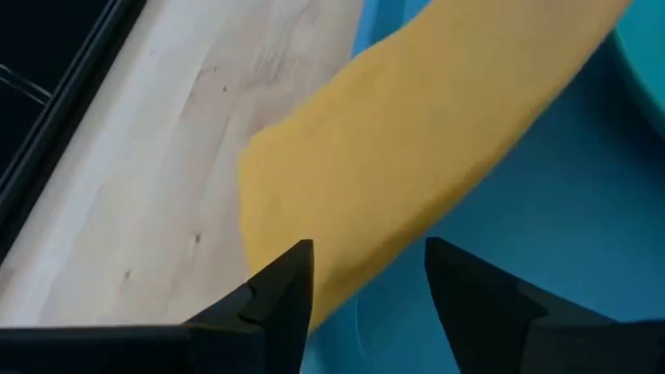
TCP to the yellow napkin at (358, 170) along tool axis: 0.03 metres
